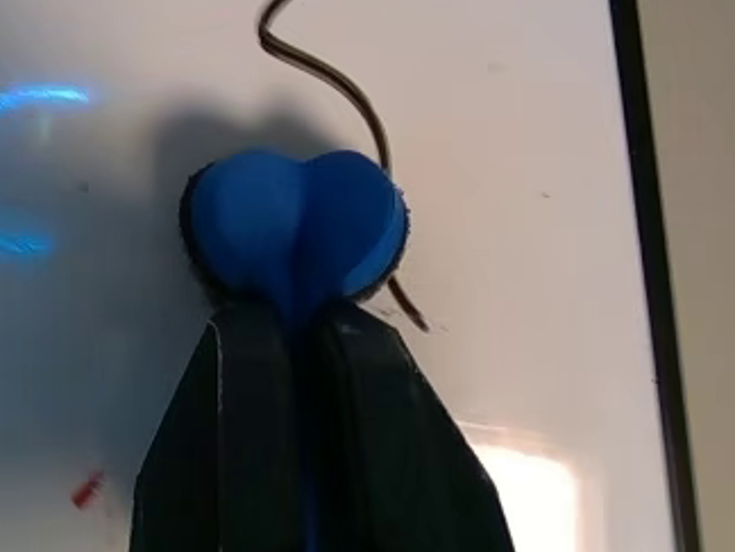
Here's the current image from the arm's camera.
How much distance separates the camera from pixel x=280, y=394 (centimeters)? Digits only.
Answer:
9.5
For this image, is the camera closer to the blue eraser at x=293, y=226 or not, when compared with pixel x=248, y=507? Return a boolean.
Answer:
false
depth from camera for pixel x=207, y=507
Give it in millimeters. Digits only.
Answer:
83
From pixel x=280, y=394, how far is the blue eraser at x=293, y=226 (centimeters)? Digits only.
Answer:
3.3
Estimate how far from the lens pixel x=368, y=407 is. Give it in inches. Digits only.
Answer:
3.7
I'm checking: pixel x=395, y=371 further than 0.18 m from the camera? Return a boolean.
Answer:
false
